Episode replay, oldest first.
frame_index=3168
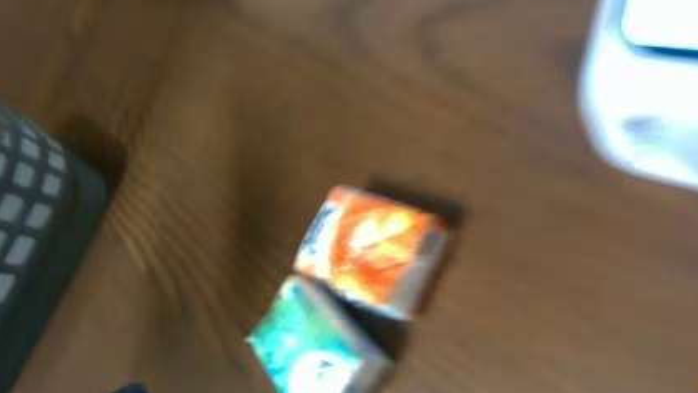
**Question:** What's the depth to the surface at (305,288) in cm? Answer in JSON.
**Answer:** {"answer_cm": 29.7}

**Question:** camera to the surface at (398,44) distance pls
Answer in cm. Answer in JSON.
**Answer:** {"answer_cm": 35.9}

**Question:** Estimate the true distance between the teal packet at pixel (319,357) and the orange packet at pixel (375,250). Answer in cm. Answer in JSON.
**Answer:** {"answer_cm": 6.0}

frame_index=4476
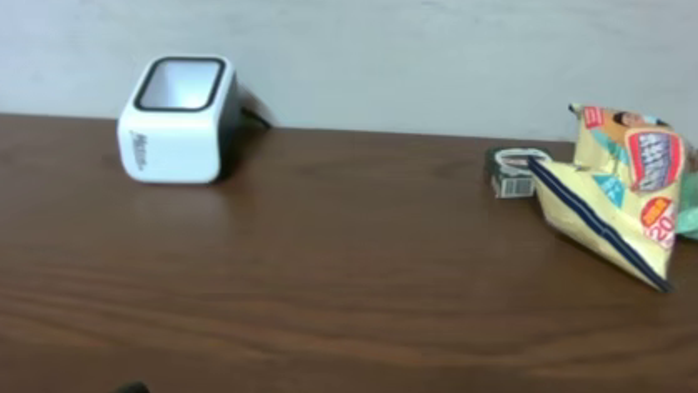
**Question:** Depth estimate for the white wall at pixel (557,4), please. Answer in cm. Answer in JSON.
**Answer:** {"answer_cm": 52.2}

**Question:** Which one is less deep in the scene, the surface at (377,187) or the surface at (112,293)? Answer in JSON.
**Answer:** {"answer": "surface at (112,293)"}

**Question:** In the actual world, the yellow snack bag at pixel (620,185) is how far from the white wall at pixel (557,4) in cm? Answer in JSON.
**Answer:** {"answer_cm": 23.1}

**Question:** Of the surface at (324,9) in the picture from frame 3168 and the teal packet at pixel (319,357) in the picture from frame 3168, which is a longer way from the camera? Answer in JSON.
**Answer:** {"answer": "surface at (324,9) in the picture from frame 3168"}

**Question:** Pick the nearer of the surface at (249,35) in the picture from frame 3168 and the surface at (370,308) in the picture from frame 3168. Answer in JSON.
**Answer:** {"answer": "surface at (370,308) in the picture from frame 3168"}

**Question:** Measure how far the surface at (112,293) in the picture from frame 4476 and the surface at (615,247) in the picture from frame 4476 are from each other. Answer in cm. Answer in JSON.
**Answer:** {"answer_cm": 35.3}

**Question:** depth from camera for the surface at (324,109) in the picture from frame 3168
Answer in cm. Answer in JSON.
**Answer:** {"answer_cm": 38.5}

